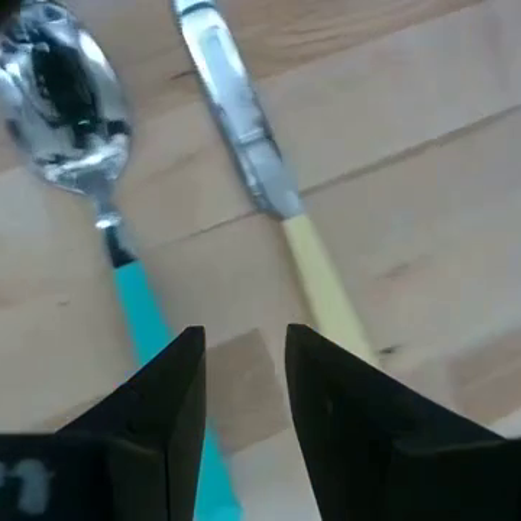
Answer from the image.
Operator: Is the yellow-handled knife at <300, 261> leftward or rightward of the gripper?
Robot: right
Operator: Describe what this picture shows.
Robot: A spoon with a teal handle and a knife with a pale yellow handle lie on a light wooden surface, with black gripper fingers at the bottom of the view.
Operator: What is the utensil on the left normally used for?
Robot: Scooping and eating food
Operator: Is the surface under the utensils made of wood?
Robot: Yes, the utensils are lying on a wooden surface.
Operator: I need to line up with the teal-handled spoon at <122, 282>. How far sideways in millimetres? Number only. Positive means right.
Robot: -40
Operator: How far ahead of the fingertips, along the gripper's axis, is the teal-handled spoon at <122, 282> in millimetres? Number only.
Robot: 54
